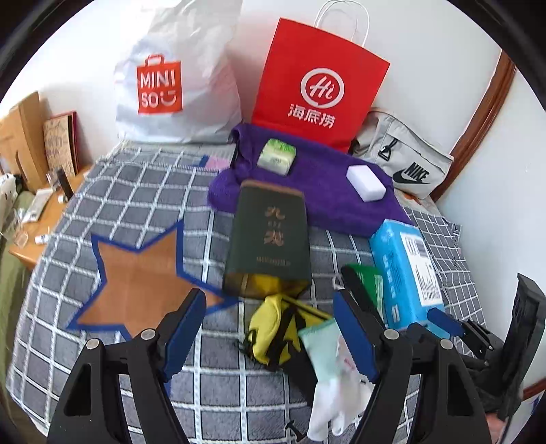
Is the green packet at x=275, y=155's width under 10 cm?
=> yes
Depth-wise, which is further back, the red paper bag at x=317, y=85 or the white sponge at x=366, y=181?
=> the white sponge
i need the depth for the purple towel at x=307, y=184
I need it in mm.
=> approx. 359 mm
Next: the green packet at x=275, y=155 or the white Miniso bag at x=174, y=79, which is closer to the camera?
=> the white Miniso bag
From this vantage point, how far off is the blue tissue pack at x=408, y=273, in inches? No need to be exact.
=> approx. 9 in
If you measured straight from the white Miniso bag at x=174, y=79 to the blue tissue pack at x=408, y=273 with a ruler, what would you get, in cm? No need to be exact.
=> approx. 42 cm
